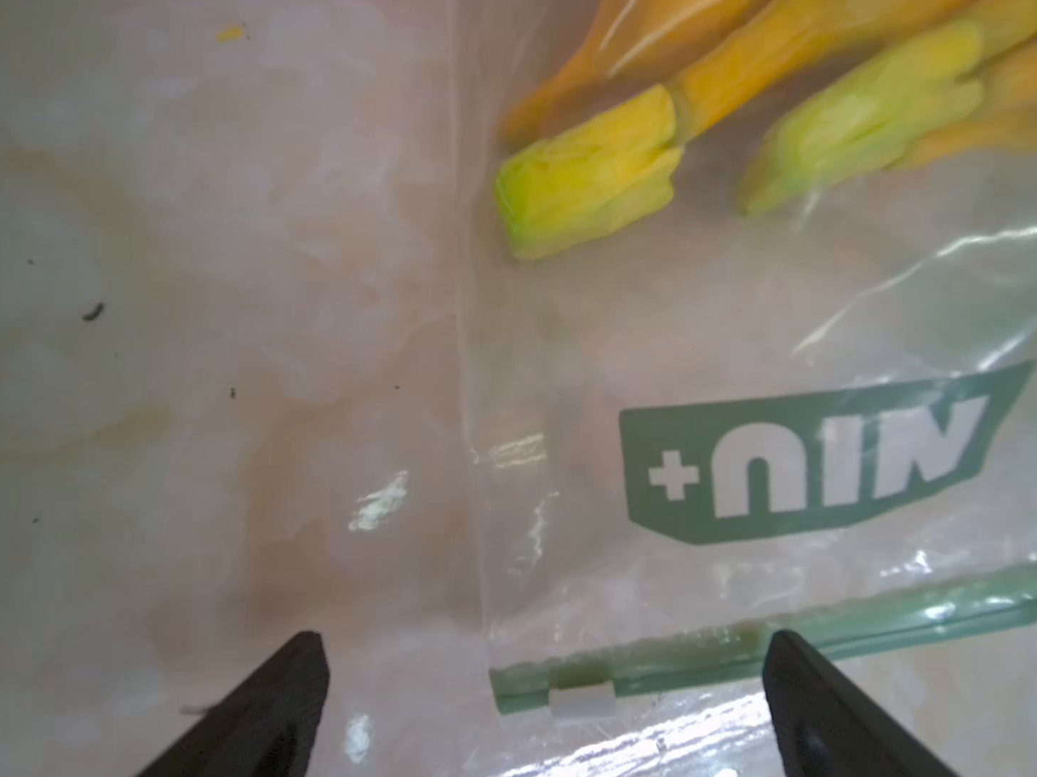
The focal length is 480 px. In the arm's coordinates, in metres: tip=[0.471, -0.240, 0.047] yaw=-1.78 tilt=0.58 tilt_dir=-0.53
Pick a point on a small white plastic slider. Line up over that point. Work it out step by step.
Small white plastic slider: at (570, 710)
Spot straight below the gripper: (530, 599)
Error right in the picture ≈ 0.009 m
Error up in the picture ≈ -0.023 m
Picture right, in the arm's axes = (cos(yaw), sin(yaw)) = (cos(-1.78), sin(-1.78)) = (-0.208, -0.978)
Picture up, in the arm's axes = (-sin(yaw), cos(yaw)) = (0.978, -0.208)
Move = error right × picture right + error up × picture up = 0.009 × (-0.208, -0.978) + (-0.023) × (0.978, -0.208) = (-0.024, -0.004) m
New position = tip + move = (0.471, -0.240) + (-0.024, -0.004) = (0.447, -0.244) m
Length of the move = √((-0.024)² + (-0.004)²) = 0.024 m
Lined up before moving (within 0.02 m)? 0.024 ≥ 0.02, so no
